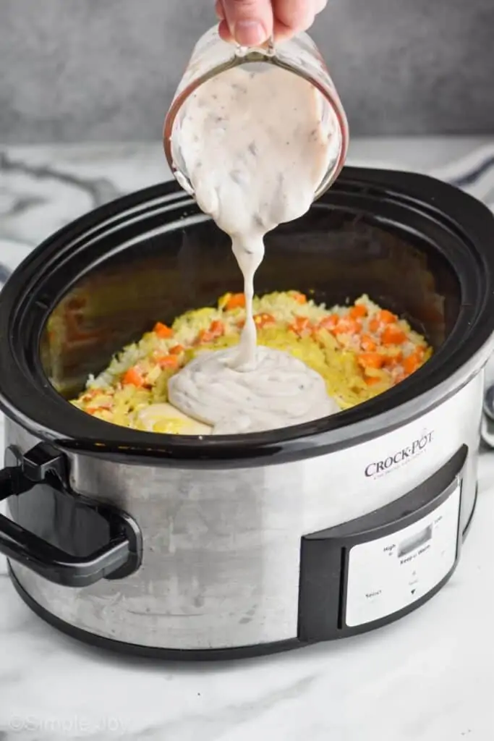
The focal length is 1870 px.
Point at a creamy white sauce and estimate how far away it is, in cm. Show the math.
Location: (251, 197)
Edges: (248, 429), (257, 67)
Apparent span = sqrt((257 - 248)^2 + (429 - 67)^2) = 362 px
Physical span: about 21.8 cm
Depth = focal length * physical span / apparent span = 1870 * 21.8 / 362 = 112.6 cm
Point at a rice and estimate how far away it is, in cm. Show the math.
Location: (281, 323)
Edges: (89, 379), (421, 335)
Apparent span = sqrt((421 - 89)^2 + (379 - 335)^2) = 335 px
Physical span: about 23.3 cm
Depth = focal length * physical span / apparent span = 1870 * 23.3 / 335 = 130.1 cm
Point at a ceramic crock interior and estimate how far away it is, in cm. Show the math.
Location: (215, 272)
Edges: (53, 313), (440, 254)
Apparent span = sqrt((440 - 53)^2 + (313 - 254)^2) = 391 px
Physical span: about 27.1 cm
Depth = focal length * physical span / apparent span = 1870 * 27.1 / 391 = 129.6 cm
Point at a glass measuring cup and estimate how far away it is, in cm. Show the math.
Location: (270, 54)
Edges: (176, 90), (338, 95)
Apparent span = sqrt((338 - 176)^2 + (95 - 90)^2) = 162 px
Physical span: about 9.2 cm
Depth = focal length * physical span / apparent span = 1870 * 9.2 / 162 = 106.2 cm
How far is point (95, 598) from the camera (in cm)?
109.4
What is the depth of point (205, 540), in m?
1.054
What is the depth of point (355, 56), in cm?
158.8
